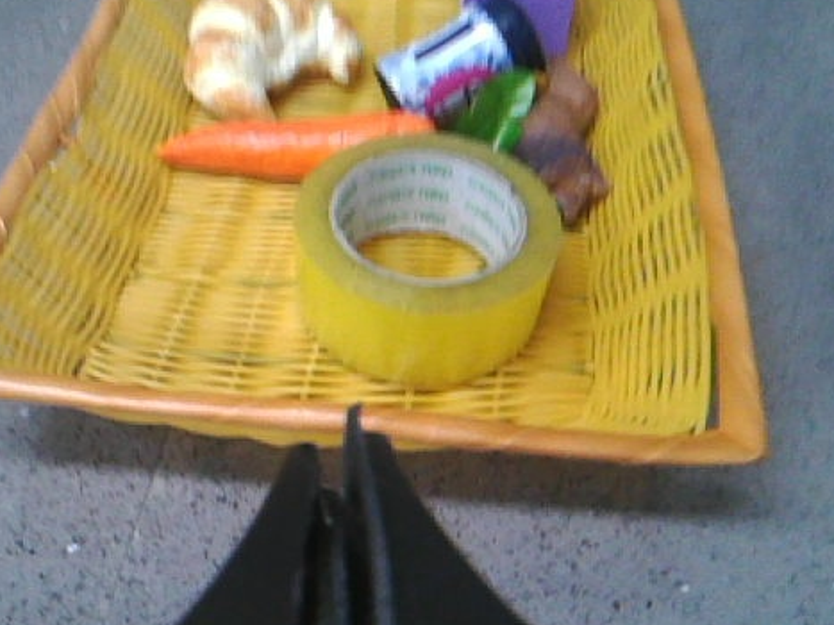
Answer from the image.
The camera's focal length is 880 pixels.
As the frame is displayed, does the tape at (413, 331) sit down or up from the carrot at (254, 149)?
A) down
B) up

A

The tape at (413, 331): which way does the carrot at (254, 149) have to move to get there, right or left?
A) right
B) left

A

Which direction, right or left, would a robot push the tape at (413, 331) to get it to the yellow basket at (120, 286)?
A) left
B) right

A

For the carrot at (254, 149) to reach the yellow basket at (120, 286), which vertical direction in the image does it need to move?
A) down
B) up

A

